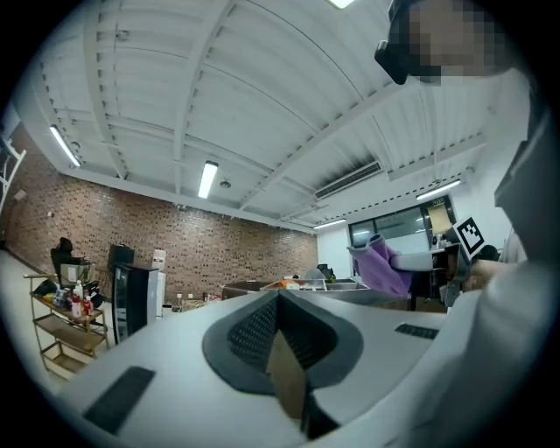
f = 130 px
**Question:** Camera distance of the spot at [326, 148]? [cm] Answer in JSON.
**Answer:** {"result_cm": 284.5}

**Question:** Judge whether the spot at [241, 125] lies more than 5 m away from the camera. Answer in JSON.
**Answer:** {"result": false}

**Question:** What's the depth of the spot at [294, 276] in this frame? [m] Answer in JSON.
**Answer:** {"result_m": 5.798}

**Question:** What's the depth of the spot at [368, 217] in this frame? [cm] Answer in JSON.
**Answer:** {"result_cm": 588.1}

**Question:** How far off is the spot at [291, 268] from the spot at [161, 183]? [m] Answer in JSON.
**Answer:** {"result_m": 6.634}

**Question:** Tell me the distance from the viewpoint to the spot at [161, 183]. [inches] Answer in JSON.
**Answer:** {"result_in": 143.3}

